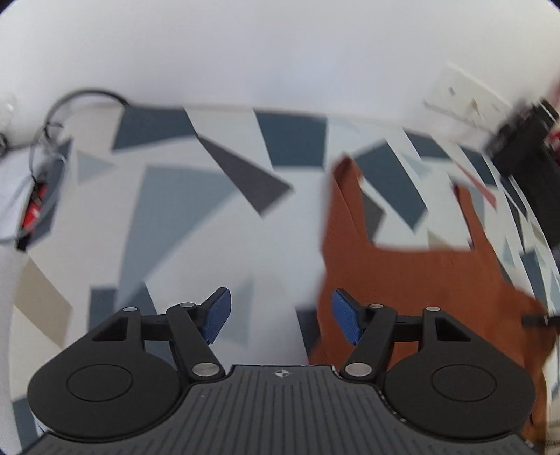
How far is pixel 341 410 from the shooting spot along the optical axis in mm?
45

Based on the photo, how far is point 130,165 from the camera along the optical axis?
0.816 feet

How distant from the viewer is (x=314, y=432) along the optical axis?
4.0 cm

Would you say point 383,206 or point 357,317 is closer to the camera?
point 357,317

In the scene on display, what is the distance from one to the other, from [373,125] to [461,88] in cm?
20.7

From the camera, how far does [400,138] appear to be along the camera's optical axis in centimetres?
39.4

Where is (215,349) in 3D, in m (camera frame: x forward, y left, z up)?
(0.177, 0.049, -0.089)

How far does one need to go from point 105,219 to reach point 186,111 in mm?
181

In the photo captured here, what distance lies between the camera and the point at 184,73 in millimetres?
271

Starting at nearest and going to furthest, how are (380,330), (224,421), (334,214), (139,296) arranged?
1. (224,421)
2. (380,330)
3. (139,296)
4. (334,214)

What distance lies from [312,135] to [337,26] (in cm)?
15.9

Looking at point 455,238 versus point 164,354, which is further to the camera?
point 455,238

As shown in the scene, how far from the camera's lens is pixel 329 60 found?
29.7 centimetres

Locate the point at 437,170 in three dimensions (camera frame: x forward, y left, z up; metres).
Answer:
(0.376, -0.264, 0.103)

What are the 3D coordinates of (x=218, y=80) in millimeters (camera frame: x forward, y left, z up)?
(293, 82, 198)

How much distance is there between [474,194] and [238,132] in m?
0.414

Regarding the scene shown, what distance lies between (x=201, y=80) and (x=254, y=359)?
323 millimetres

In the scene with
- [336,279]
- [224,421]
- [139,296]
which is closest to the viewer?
[224,421]

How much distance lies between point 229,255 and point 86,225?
0.151 meters

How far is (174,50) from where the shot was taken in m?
0.240

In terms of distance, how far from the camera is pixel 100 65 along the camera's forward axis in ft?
0.706

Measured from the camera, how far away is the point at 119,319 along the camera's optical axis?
82 mm

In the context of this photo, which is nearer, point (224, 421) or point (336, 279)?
point (224, 421)
